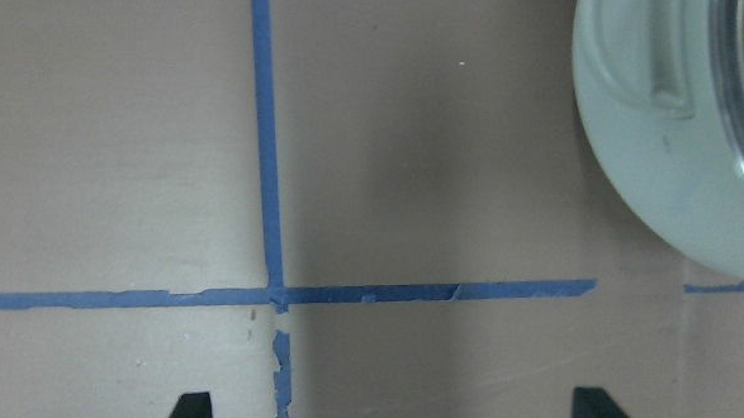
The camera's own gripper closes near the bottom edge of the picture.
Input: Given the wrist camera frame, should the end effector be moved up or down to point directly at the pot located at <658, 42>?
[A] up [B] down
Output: A
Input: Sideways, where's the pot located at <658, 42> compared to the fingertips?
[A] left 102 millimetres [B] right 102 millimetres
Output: B
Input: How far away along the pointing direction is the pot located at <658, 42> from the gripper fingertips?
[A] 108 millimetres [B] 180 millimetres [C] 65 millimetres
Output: C
